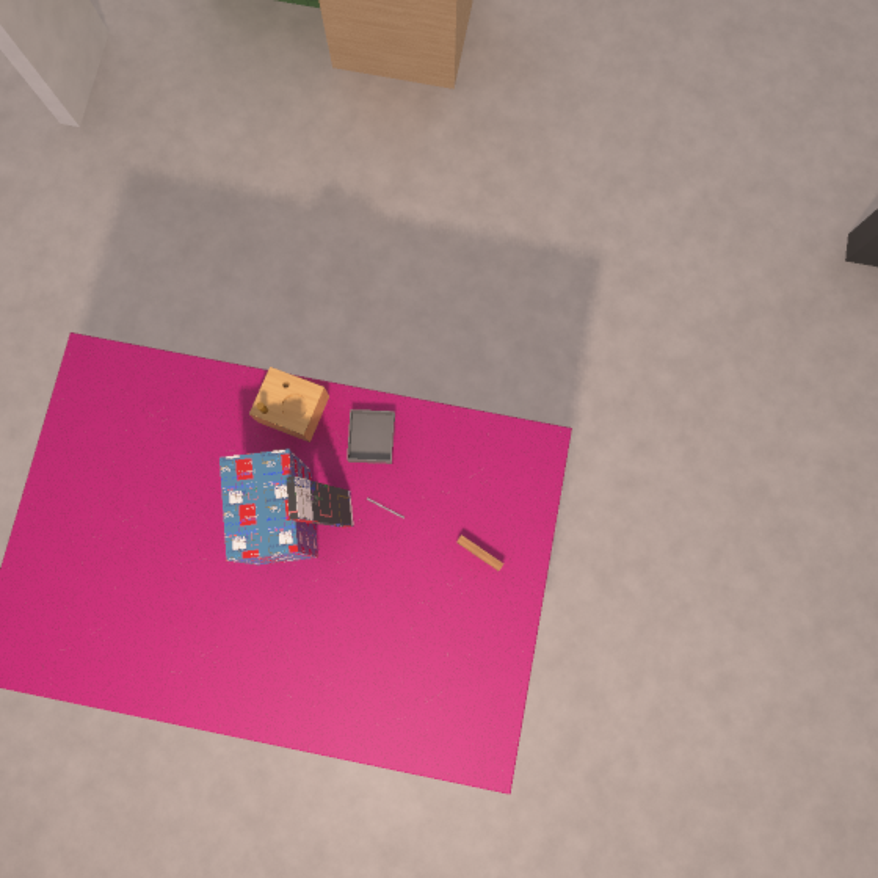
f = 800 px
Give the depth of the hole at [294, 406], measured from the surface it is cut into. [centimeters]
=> 0.7
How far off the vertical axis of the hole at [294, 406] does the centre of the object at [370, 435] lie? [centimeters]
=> 11.1
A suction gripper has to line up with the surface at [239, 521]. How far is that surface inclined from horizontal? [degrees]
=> 0
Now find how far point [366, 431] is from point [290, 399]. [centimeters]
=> 12.0
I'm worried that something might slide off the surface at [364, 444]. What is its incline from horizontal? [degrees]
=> 0
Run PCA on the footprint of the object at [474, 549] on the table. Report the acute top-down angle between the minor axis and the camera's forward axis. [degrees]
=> 34
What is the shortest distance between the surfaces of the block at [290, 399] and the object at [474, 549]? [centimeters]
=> 26.0
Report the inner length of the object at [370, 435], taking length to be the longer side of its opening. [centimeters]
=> 7.0
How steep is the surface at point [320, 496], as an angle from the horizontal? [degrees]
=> 76
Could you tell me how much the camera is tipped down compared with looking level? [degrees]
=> 79
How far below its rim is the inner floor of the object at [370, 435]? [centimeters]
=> 2.0
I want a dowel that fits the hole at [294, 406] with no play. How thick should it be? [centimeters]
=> 3.7
